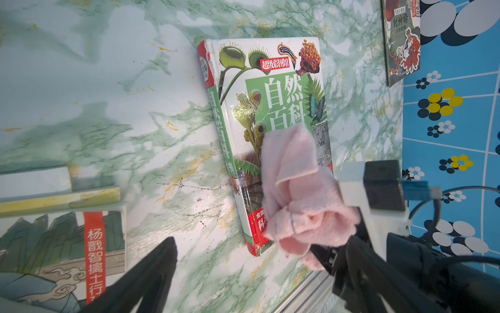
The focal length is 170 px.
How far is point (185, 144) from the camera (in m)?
0.19
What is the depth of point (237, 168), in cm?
20.5
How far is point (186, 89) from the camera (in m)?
0.19
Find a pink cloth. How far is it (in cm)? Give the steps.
Position in the image: (294, 190)
Edges: (266, 218), (333, 177)
Size in the image = sqrt((333 - 266)^2 + (218 - 177)^2) = 79 px
Physical size ≈ 9.2 cm
Distance from the camera = focal length * physical size / size in the image = 170 * 9.2 / 79 = 19.8 cm
